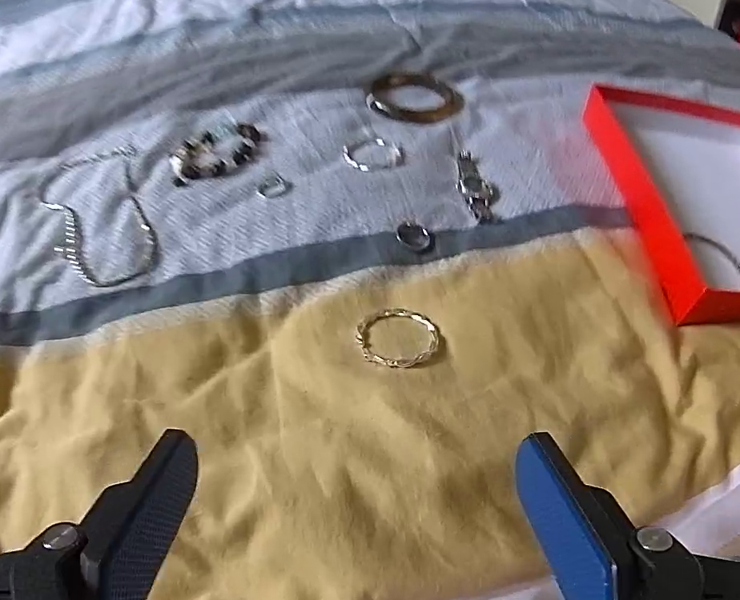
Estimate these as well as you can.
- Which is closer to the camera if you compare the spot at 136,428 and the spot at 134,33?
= spot at 136,428
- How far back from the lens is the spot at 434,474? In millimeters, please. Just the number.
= 185
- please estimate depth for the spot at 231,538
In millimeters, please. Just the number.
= 168
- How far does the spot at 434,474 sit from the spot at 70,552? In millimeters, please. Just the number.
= 147
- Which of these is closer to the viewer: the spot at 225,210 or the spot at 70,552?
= spot at 70,552
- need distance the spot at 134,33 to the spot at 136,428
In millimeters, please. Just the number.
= 547
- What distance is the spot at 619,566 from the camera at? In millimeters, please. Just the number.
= 64
